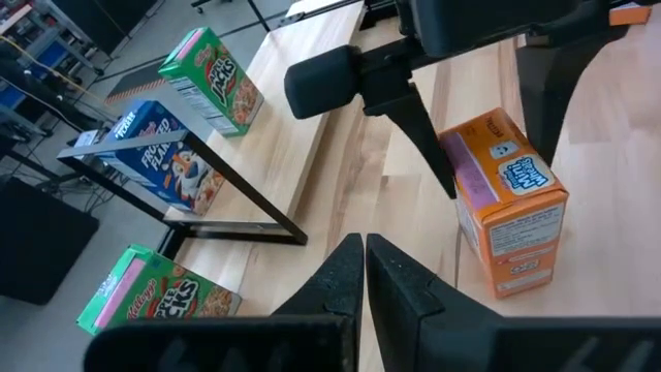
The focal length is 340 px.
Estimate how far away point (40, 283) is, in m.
2.02
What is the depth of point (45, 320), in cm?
197.7
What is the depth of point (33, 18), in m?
3.64
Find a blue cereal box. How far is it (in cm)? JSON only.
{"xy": [163, 165], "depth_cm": 34.9}
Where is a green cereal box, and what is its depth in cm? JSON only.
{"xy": [200, 68], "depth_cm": 39.2}
